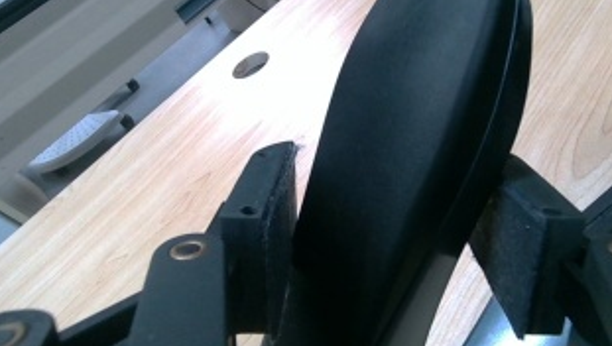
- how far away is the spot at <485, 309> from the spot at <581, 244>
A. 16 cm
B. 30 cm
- A
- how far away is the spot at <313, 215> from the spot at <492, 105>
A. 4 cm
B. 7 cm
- A
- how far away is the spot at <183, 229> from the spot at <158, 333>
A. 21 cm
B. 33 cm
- B
